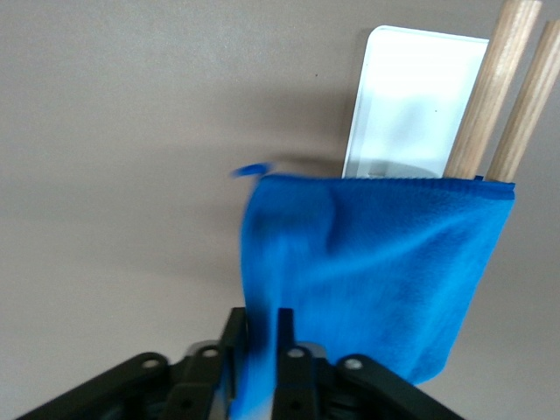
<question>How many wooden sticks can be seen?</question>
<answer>There are two wooden sticks.</answer>
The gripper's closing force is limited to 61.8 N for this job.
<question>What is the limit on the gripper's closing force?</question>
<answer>The closing force is limited to 61.8 N.</answer>
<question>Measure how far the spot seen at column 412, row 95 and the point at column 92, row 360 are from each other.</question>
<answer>~45 cm</answer>
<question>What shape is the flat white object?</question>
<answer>It is a rectangle with rounded corners.</answer>
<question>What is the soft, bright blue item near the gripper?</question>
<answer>A piece of cloth</answer>
